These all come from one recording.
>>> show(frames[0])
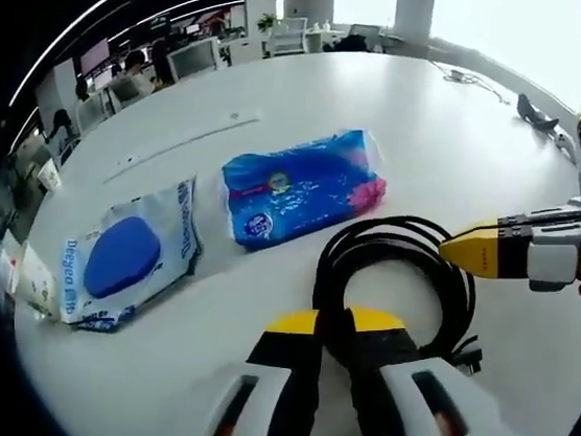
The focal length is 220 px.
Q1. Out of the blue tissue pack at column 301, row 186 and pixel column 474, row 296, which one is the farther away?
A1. The blue tissue pack at column 301, row 186

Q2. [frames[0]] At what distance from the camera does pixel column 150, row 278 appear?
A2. Approx. 15.0 cm

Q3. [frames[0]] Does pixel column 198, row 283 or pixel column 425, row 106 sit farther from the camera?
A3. Pixel column 425, row 106

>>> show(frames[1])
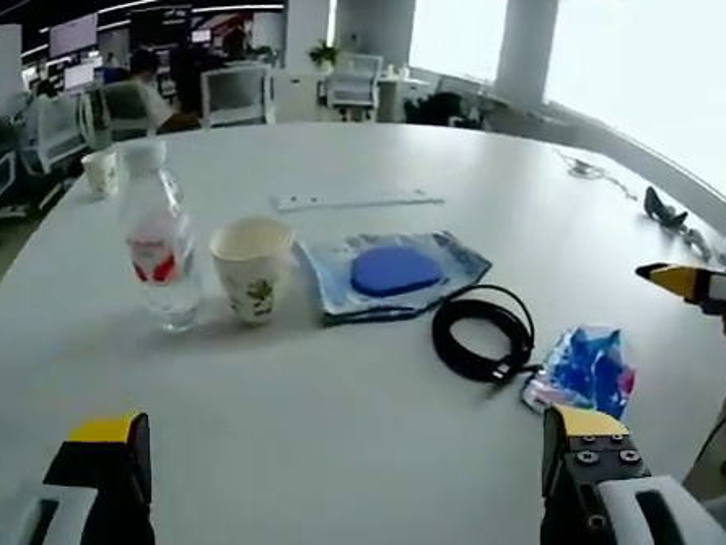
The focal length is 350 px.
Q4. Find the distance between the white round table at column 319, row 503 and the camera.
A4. Approx. 19.0 cm

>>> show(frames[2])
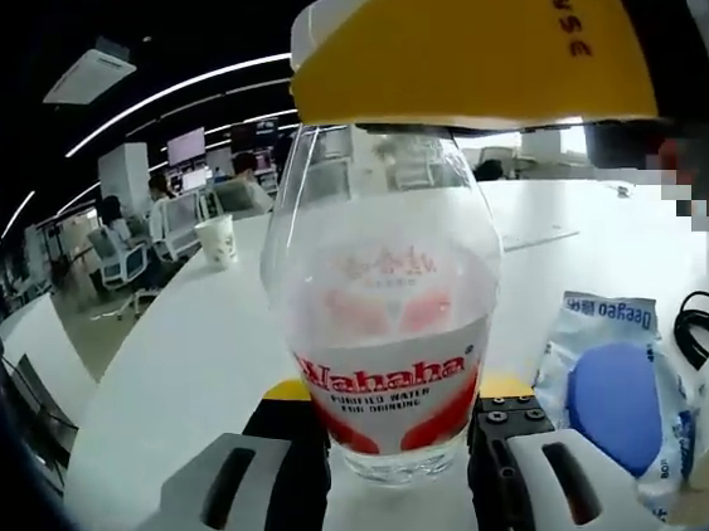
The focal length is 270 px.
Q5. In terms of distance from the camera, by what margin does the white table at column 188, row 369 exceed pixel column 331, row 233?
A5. Approx. 14.7 cm

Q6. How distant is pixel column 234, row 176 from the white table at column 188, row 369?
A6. Approx. 218.6 cm

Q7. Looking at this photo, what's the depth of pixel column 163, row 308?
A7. Approx. 32.1 cm

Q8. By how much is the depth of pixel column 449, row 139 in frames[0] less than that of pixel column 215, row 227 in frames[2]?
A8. 14.6 cm

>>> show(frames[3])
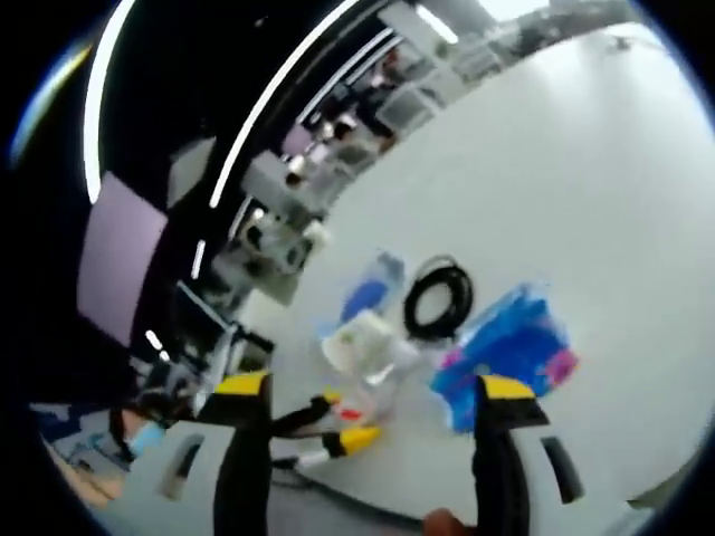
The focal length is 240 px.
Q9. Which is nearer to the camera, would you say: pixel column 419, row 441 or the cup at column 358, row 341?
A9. Pixel column 419, row 441

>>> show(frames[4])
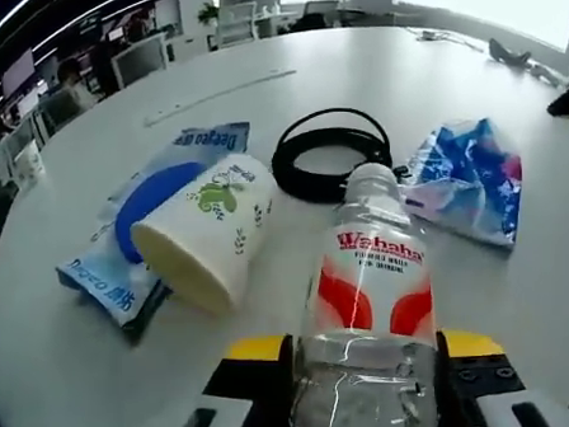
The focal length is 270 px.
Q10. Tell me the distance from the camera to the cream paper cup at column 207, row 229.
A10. Approx. 12.9 cm

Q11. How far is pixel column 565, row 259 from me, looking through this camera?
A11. Approx. 12.1 cm

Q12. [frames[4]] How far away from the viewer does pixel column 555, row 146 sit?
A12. Approx. 22.8 cm

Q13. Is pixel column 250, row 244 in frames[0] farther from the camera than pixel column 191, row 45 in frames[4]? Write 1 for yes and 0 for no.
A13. 0

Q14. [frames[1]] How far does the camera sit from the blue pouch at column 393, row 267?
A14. Approx. 39.4 cm

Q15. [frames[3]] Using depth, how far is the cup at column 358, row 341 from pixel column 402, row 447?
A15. Approx. 15.2 cm

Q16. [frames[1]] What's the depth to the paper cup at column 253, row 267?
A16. Approx. 26.9 cm

